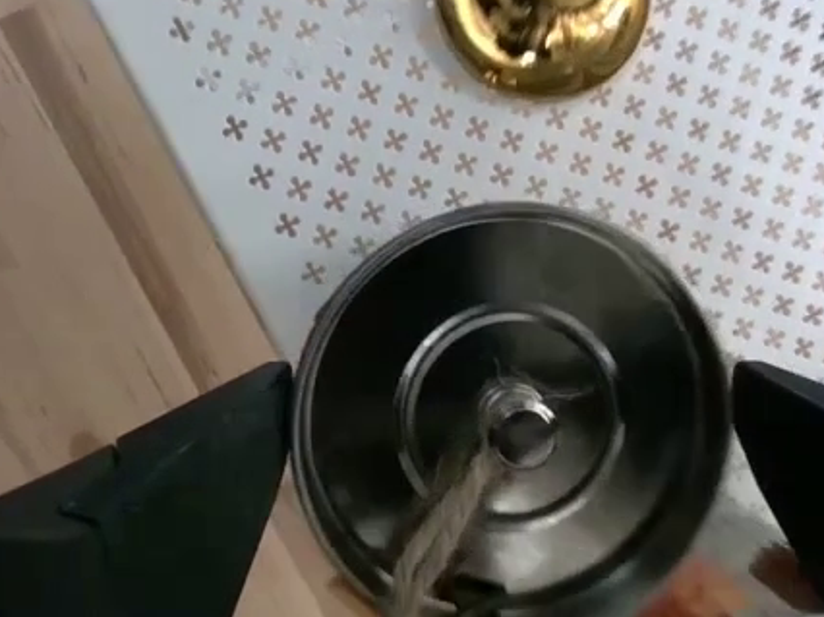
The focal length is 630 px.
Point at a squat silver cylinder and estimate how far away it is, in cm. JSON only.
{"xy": [513, 335], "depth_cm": 10.8}
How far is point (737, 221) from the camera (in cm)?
20.4
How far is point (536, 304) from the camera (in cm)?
10.8
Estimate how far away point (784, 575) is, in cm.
13.9
